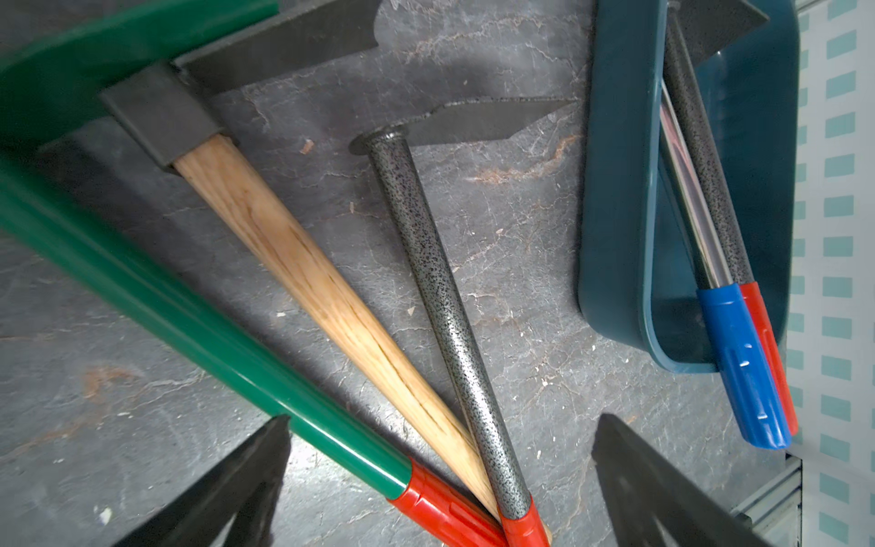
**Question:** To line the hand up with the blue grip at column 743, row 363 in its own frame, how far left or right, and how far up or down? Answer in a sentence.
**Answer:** The sideways and vertical offset from the gripper's axis to the blue grip at column 743, row 363 is 22.3 centimeters right and 7.4 centimeters down.

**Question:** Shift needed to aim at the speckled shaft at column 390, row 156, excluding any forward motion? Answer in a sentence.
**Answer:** Translate 2.5 centimeters left and 6.4 centimeters up.

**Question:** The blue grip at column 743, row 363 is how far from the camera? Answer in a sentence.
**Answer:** The camera is 22.5 centimeters from the blue grip at column 743, row 363.

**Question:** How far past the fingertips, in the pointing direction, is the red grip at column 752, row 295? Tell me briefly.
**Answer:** 14.2 centimeters.

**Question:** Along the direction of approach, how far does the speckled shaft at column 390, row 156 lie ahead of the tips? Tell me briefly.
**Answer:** Around 9.9 centimeters forward.

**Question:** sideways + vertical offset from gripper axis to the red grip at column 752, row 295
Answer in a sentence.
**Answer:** In the gripper frame, pointing the fingers straight at the red grip at column 752, row 295 calls for a shift of 24.5 centimeters right and 4.0 centimeters down.

